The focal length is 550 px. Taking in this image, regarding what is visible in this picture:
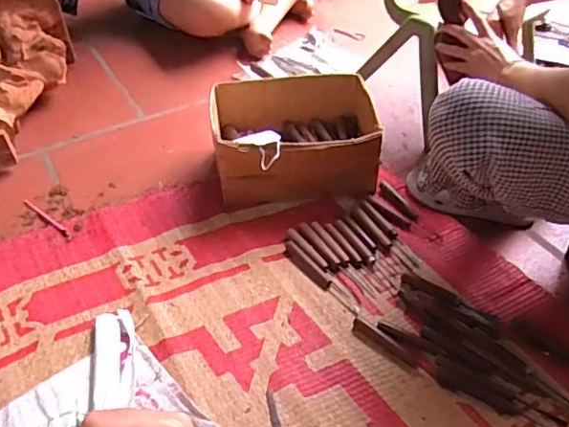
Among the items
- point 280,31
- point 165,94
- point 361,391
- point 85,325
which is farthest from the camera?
point 280,31

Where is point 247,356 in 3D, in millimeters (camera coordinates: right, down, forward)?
(-59, 226, 866)

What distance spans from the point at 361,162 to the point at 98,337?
22.40 inches

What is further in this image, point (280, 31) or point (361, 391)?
point (280, 31)

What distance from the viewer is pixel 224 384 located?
0.831m

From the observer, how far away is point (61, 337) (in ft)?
2.943

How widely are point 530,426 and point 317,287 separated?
1.270 feet

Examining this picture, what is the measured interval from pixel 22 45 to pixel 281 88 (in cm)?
68.3

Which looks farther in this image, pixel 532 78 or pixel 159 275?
pixel 159 275

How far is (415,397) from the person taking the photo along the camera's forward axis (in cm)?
80.7

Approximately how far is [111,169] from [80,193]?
0.309 feet

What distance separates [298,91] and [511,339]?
673 millimetres

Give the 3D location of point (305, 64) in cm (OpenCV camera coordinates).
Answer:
(5.9, -42.0, 157.2)

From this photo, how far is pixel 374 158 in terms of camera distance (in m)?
1.072

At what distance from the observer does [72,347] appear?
88.5 cm

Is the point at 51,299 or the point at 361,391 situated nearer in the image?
the point at 361,391

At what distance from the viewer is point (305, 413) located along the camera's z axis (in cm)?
79.3

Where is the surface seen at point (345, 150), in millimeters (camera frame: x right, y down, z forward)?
(116, -118, 1049)

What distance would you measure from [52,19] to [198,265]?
921 millimetres

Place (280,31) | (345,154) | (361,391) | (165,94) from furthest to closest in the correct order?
(280,31) → (165,94) → (345,154) → (361,391)

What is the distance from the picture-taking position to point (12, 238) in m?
1.075

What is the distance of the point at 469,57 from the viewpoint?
95.9cm

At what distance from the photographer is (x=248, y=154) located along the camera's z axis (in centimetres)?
102.8
